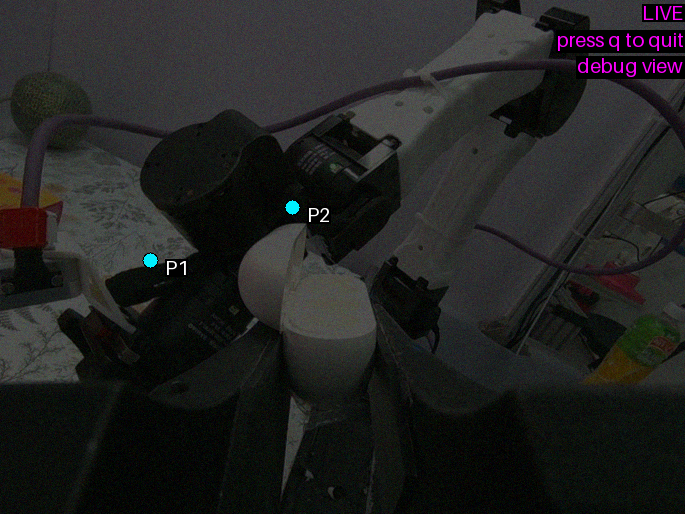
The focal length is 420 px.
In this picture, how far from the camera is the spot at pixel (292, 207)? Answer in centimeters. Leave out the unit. 25.1
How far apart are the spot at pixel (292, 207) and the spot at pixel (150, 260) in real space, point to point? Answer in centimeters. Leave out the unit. 38.4
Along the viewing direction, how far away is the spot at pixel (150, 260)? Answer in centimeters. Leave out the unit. 56.3
